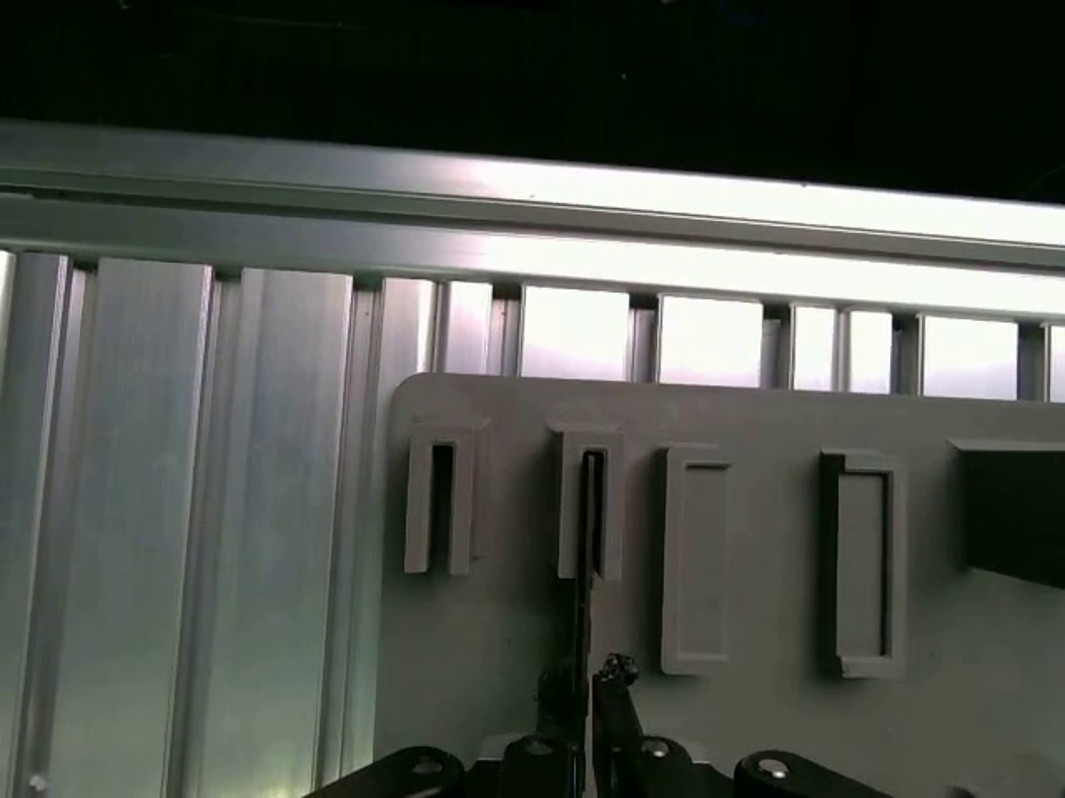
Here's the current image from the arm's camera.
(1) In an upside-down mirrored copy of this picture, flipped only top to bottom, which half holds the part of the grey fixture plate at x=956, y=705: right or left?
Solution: right
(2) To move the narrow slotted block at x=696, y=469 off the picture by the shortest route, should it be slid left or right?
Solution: right
